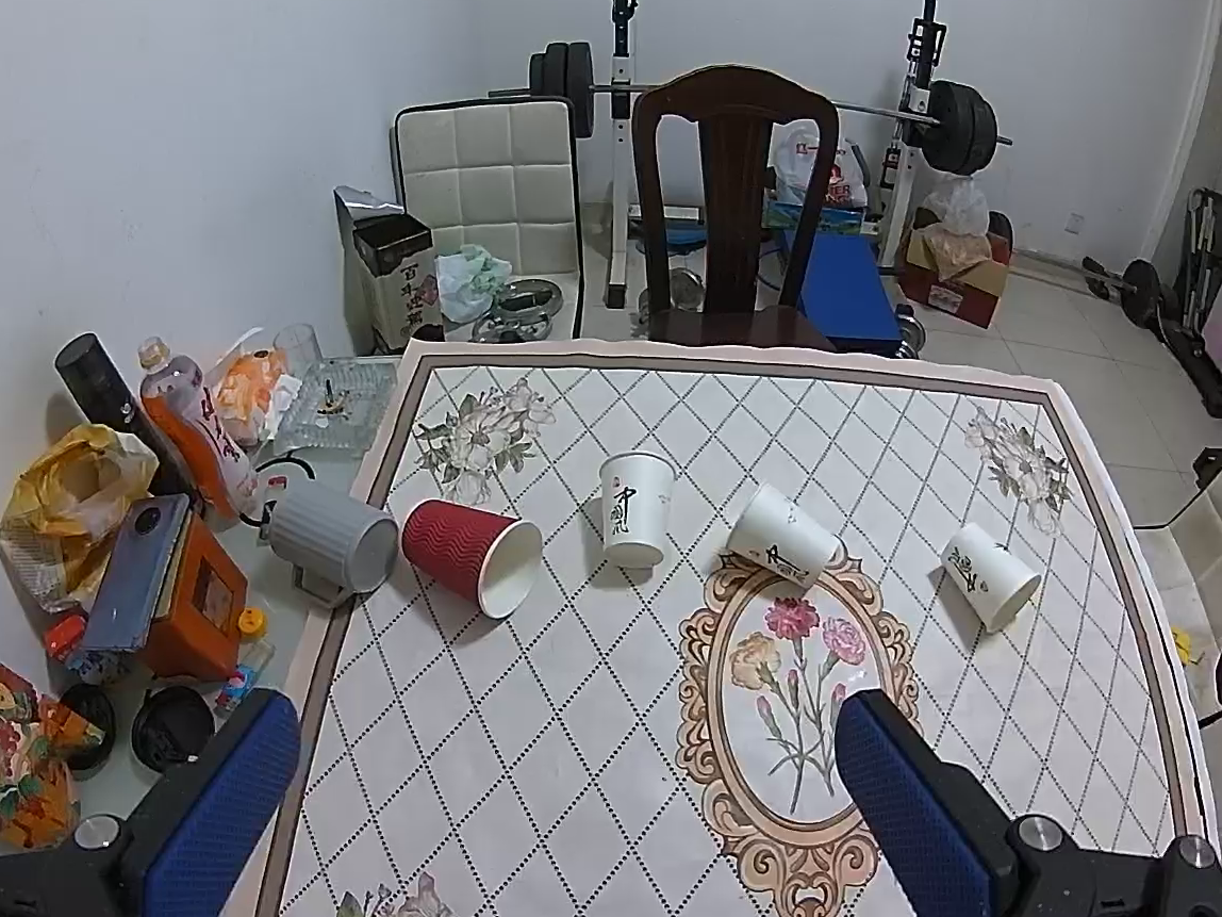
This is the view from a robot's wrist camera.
Suppose the phone is rotated so it points at the red paper cup at (471, 555). Does it then point left or right in the camera's view?
Answer: Right
For someone standing behind the camera and looking the same way, is the phone to their right or left?
Answer: Left
To look directly at the grey ribbed cup at (332, 539), should a person sharing the camera's viewpoint turn right or left?
Answer: Left
